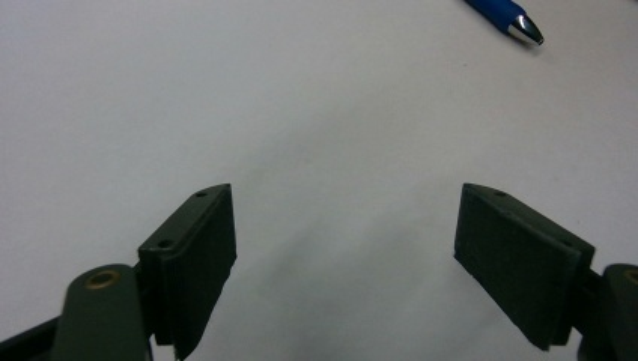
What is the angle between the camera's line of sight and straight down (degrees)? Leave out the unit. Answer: 27
